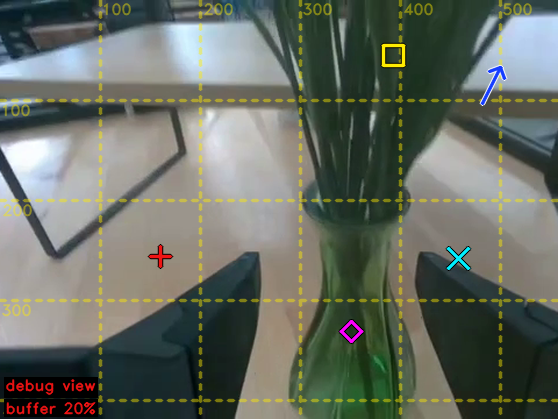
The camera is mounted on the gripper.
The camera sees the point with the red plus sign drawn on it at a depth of 0.319 metres.
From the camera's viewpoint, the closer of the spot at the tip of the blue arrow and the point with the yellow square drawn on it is the point with the yellow square drawn on it.
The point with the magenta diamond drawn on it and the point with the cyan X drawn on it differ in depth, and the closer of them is the point with the magenta diamond drawn on it.
